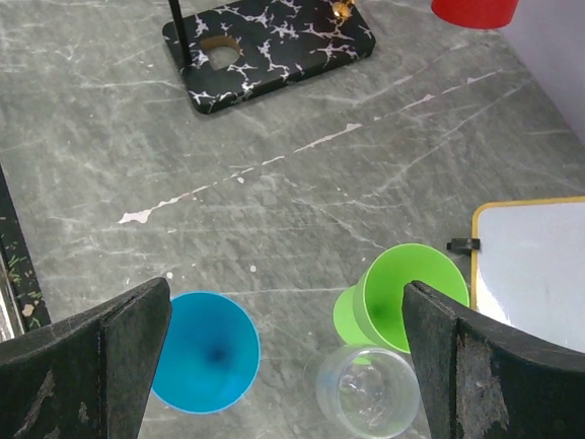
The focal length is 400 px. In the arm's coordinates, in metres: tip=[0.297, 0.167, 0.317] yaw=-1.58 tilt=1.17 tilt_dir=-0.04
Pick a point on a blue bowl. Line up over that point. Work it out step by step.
Blue bowl: pixel (209, 361)
Spot straight below the gripper: (277, 332)
Error right in the picture ≈ -0.068 m
Error up in the picture ≈ -0.032 m
Picture right, in the arm's axes = (cos(yaw), sin(yaw)) = (cos(-1.58), sin(-1.58)) = (-0.009, -1.000)
Picture up, in the arm's axes = (-sin(yaw), cos(yaw)) = (1.000, -0.009)
Move = error right × picture right + error up × picture up = -0.068 × (-0.009, -1.000) + (-0.032) × (1.000, -0.009) = (-0.031, 0.068) m
Target = tip + move = (0.297, 0.167) + (-0.031, 0.068) = (0.266, 0.235) m
Length of the move = √((-0.031)² + 0.068²) = 0.075 m
Lined up already (within 0.02 m)? 0.075 ≥ 0.02, so no
